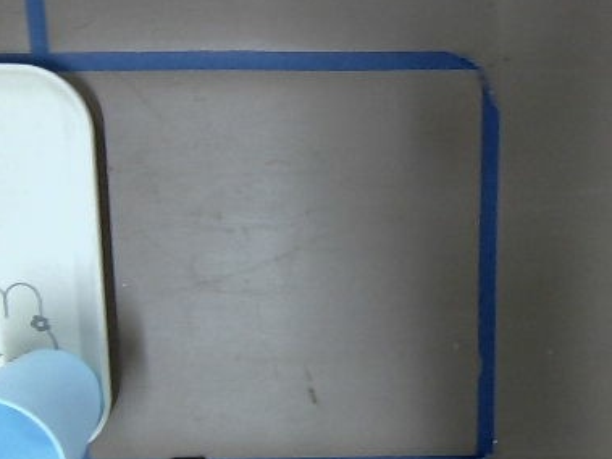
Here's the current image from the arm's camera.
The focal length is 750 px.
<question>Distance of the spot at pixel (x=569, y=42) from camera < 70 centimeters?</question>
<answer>Yep</answer>
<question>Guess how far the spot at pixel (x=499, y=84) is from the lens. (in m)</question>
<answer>0.394 meters</answer>
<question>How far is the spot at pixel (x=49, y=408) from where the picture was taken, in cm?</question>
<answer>38.3 centimeters</answer>
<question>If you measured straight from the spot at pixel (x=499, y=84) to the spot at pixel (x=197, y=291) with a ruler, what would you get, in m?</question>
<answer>0.205 meters</answer>
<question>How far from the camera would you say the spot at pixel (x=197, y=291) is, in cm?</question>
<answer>43.7 centimeters</answer>
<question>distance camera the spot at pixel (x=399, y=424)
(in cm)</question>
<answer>44.7 centimeters</answer>
